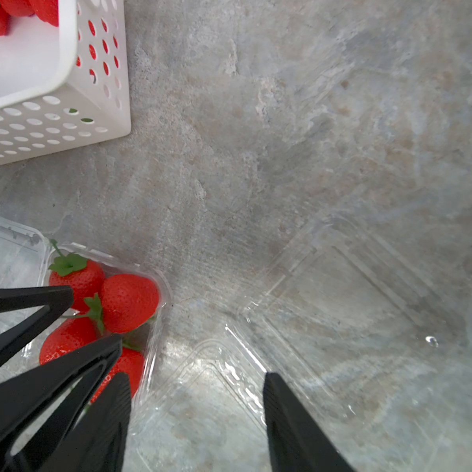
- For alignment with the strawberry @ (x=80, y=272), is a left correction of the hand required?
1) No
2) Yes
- 2) Yes
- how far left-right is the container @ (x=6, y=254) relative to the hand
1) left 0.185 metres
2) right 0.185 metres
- 1) left 0.185 metres
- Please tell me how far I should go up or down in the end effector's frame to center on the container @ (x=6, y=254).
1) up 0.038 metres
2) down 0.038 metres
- 2) down 0.038 metres
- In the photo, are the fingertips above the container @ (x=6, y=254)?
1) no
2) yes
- 1) no
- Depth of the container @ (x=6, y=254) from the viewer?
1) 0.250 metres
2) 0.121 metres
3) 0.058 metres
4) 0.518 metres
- 1) 0.250 metres
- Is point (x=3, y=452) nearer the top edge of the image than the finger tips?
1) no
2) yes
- 1) no
